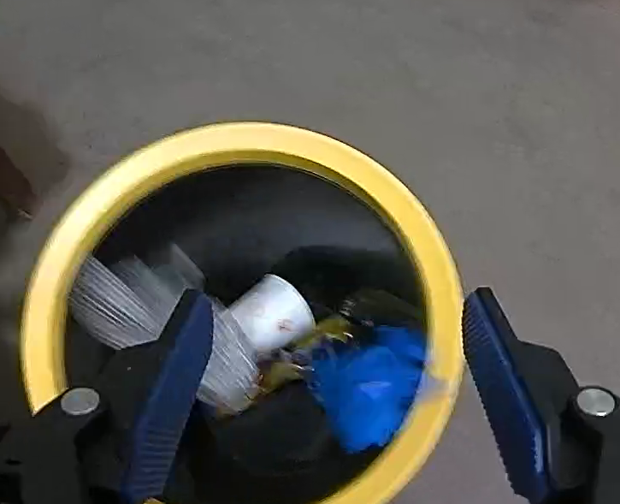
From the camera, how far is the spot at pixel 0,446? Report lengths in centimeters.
7.0 centimeters
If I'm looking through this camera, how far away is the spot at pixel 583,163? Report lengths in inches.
24.3 inches
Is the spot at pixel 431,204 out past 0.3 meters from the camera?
yes
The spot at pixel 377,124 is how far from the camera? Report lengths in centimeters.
67.2 centimeters
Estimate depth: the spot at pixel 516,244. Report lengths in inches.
23.2 inches
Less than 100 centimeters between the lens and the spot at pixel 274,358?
yes
